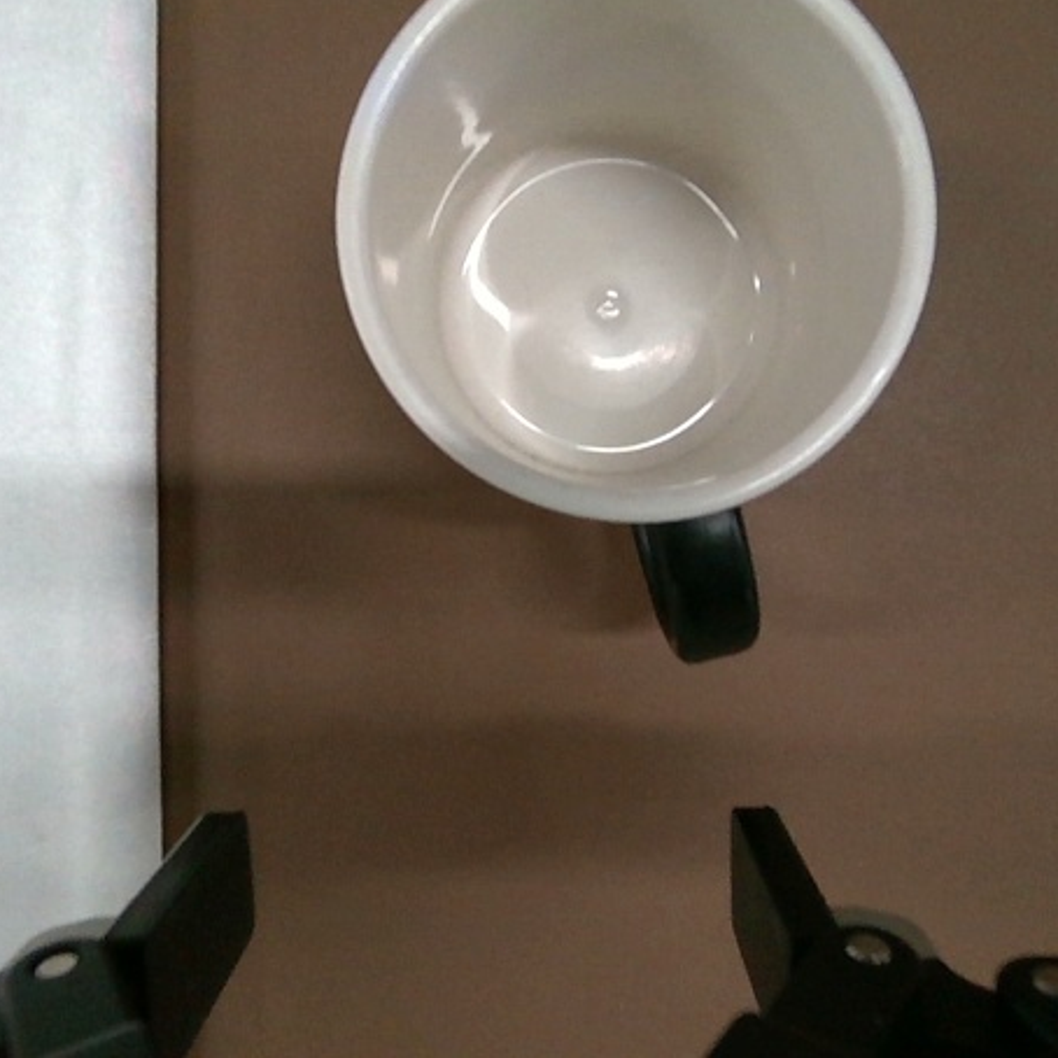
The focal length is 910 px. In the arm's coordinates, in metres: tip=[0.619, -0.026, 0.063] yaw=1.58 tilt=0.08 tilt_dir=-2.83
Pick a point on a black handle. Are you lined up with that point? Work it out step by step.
Black handle: at (697, 558)
Spot straight below the gripper: (513, 721)
Gap right in the image: about 0.039 m
Gap up in the image: about 0.048 m
Image right, in the arm's axes = (cos(yaw), sin(yaw)) = (cos(1.58), sin(1.58)) = (-0.009, 1.000)
Image up, in the arm's axes = (-sin(yaw), cos(yaw)) = (-1.000, -0.009)
Move = gap right * image right + gap up * image up = 0.039 * (-0.009, 1.000) + 0.048 * (-1.000, -0.009) = (-0.048, 0.039) m
Goal = tip + move = (0.619, -0.026) + (-0.048, 0.039) = (0.571, 0.013) m
Length of the move = sqrt((-0.048)^2 + 0.039^2) = 0.062 m
Lined up (within 0.02 m)? 0.062 >= 0.02, so no
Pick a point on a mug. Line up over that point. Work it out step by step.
Mug: at (635, 217)
Spot straight below the gripper: (513, 721)
Gap right in the image: about 0.032 m
Gap up in the image: about 0.128 m
Image right, in the arm's axes = (cos(yaw), sin(yaw)) = (cos(1.58), sin(1.58)) = (-0.009, 1.000)
Image up, in the arm's axes = (-sin(yaw), cos(yaw)) = (-1.000, -0.009)
Move = gap right * image right + gap up * image up = 0.032 * (-0.009, 1.000) + 0.128 * (-1.000, -0.009) = (-0.128, 0.031) m
Goal = tip + move = (0.619, -0.026) + (-0.128, 0.031) = (0.491, 0.005) m
Length of the move = sqrt((-0.128)^2 + 0.031^2) = 0.132 m
Lined up already (within 0.02 m)? 0.132 >= 0.02, so no
